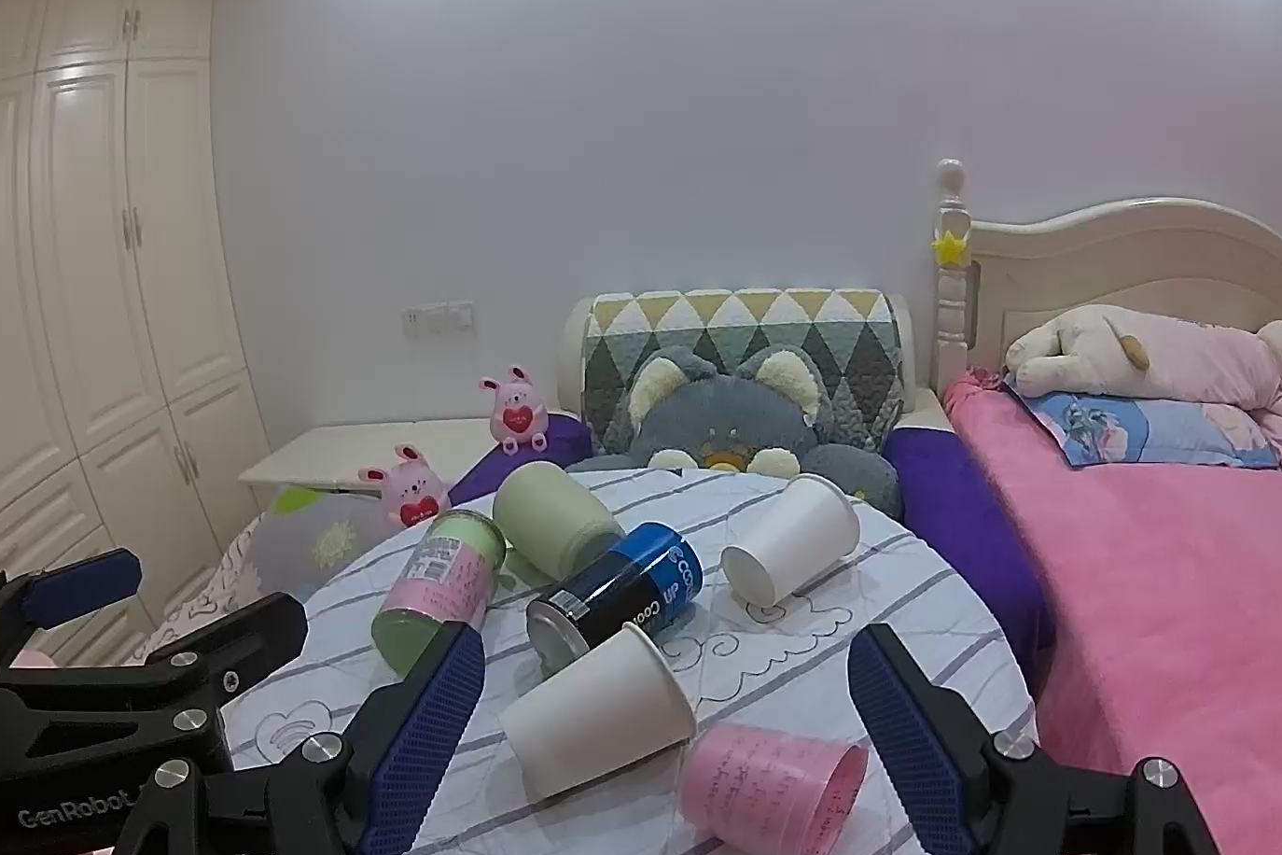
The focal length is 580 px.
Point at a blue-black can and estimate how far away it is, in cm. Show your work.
Pixel: (623, 590)
Edges: (539, 655), (693, 549)
Apparent size = sqrt((693 - 539)^2 + (655 - 549)^2) = 187 px
True size: about 11.9 cm
Distance = focal length * true size / apparent size = 580 * 11.9 / 187 = 36.9 cm
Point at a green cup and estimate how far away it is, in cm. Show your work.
Pixel: (553, 520)
Edges: (514, 550), (586, 488)
Apparent size = sqrt((586 - 514)^2 + (550 - 488)^2) = 95 px
True size: about 7.3 cm
Distance = focal length * true size / apparent size = 580 * 7.3 / 95 = 44.6 cm
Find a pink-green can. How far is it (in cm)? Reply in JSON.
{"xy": [441, 590], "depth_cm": 34.0}
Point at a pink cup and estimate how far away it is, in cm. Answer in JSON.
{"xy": [773, 791], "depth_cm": 20.2}
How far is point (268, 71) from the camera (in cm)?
111.0
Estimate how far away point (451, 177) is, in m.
1.211
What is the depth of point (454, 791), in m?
0.261
